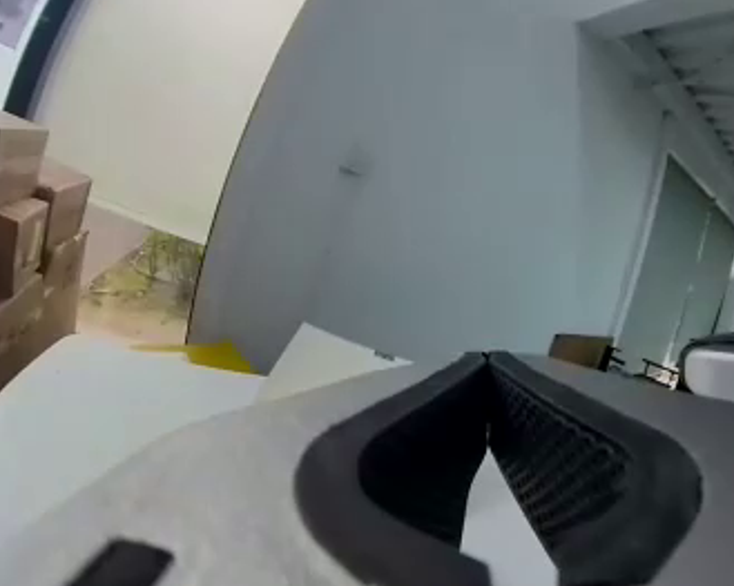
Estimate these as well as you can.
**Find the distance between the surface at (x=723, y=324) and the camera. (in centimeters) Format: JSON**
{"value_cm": 316.7}

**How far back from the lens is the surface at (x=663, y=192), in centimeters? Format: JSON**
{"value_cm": 187.9}

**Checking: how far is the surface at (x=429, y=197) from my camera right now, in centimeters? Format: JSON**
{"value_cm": 123.4}

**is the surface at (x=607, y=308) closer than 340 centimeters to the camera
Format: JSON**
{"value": true}

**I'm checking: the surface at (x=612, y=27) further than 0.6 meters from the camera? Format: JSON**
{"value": true}

